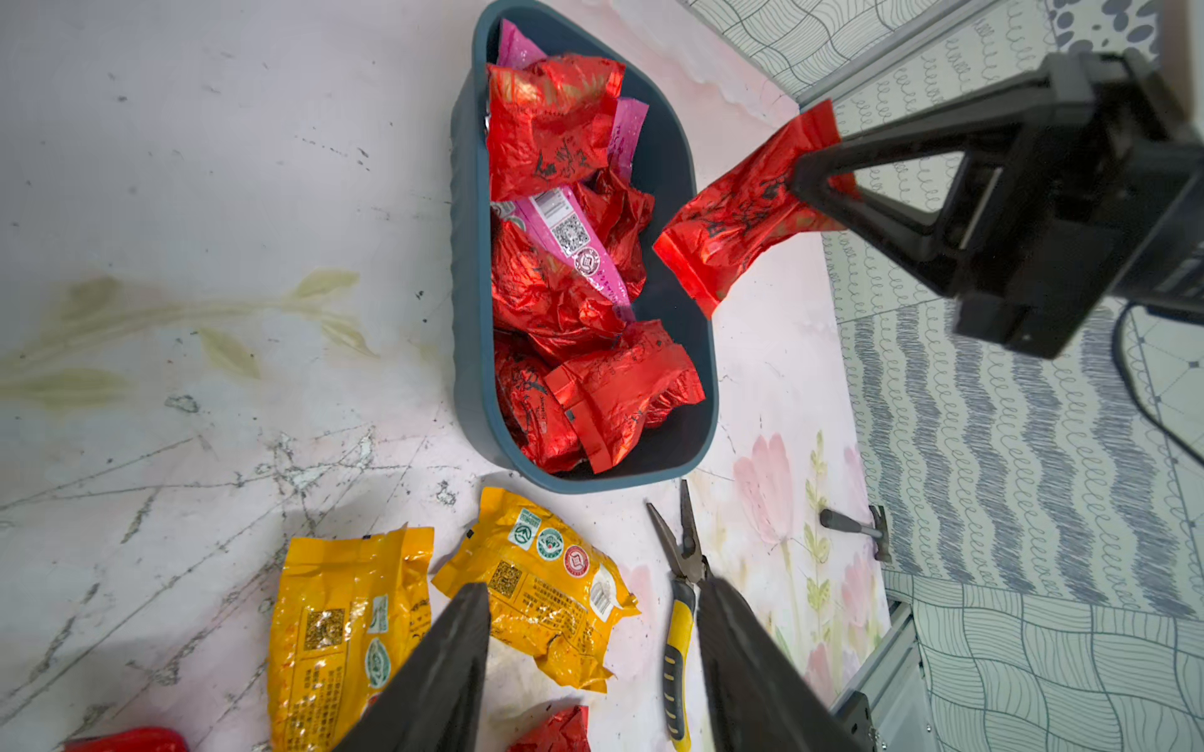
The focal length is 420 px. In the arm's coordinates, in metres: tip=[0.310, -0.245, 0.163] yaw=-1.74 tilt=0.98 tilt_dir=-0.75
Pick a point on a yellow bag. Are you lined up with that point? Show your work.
Yellow bag: at (562, 599)
Going straight down, the gripper lands at: (431, 560)
Gap right in the picture ≈ 0.068 m
Gap up in the picture ≈ -0.022 m
Picture right, in the arm's axes = (cos(yaw), sin(yaw)) = (cos(-1.74), sin(-1.74)) = (-0.168, -0.986)
Picture up, in the arm's axes = (-sin(yaw), cos(yaw)) = (0.986, -0.168)
Move = gap right × picture right + gap up × picture up = 0.068 × (-0.168, -0.986) + (-0.022) × (0.986, -0.168) = (-0.033, -0.063) m
Target = tip + move = (0.310, -0.245) + (-0.033, -0.063) = (0.277, -0.308) m
Length of the move = √((-0.033)² + (-0.063)²) = 0.071 m
Lined up (within 0.02 m)? 0.071 ≥ 0.02, so no
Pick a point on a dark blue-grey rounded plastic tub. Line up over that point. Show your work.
Dark blue-grey rounded plastic tub: at (666, 452)
Going straight down, the gripper lands at: (431, 560)
Gap right in the picture ≈ 0.136 m
Gap up in the picture ≈ 0.049 m
Picture right, in the arm's axes = (cos(yaw), sin(yaw)) = (cos(-1.74), sin(-1.74)) = (-0.168, -0.986)
Picture up, in the arm's axes = (-sin(yaw), cos(yaw)) = (0.986, -0.168)
Move = gap right × picture right + gap up × picture up = 0.136 × (-0.168, -0.986) + 0.049 × (0.986, -0.168) = (0.025, -0.142) m
Target = tip + move = (0.310, -0.245) + (0.025, -0.142) = (0.335, -0.387) m
Length of the move = √(0.025² + (-0.142)²) = 0.144 m
Already lined up (within 0.02 m)? 0.144 ≥ 0.02, so no
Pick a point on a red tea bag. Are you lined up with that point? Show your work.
Red tea bag: at (554, 103)
Going straight down, the gripper lands at: (431, 560)
Gap right in the picture ≈ 0.017 m
Gap up in the picture ≈ 0.187 m
Picture right, in the arm's axes = (cos(yaw), sin(yaw)) = (cos(-1.74), sin(-1.74)) = (-0.168, -0.986)
Picture up, in the arm's axes = (-sin(yaw), cos(yaw)) = (0.986, -0.168)
Move = gap right × picture right + gap up × picture up = 0.017 × (-0.168, -0.986) + 0.187 × (0.986, -0.168) = (0.182, -0.048) m
Target = tip + move = (0.310, -0.245) + (0.182, -0.048) = (0.492, -0.293) m
Length of the move = √(0.182² + (-0.048)²) = 0.188 m
Lined up (within 0.02 m)? 0.188 ≥ 0.02, so no
